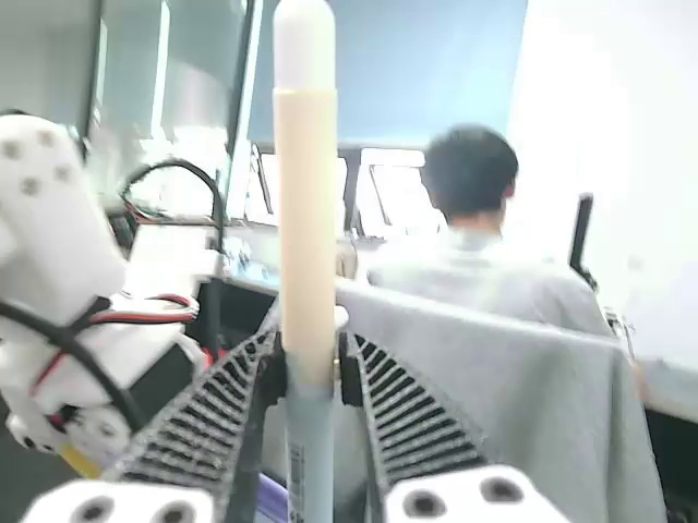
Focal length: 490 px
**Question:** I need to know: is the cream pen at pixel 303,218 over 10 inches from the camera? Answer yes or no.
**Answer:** no

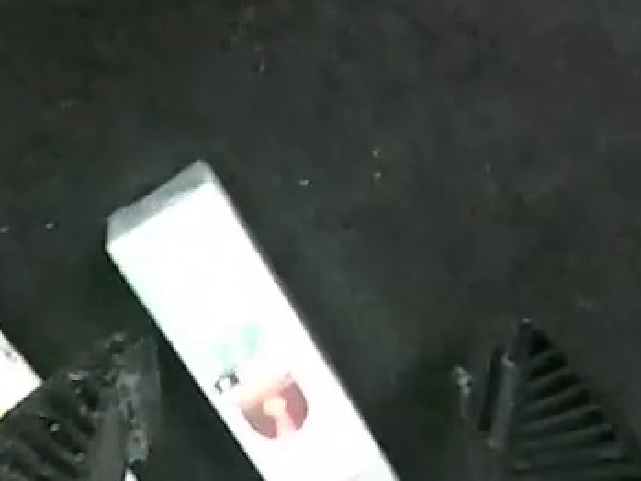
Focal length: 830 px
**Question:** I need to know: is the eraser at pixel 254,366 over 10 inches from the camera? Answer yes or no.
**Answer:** no

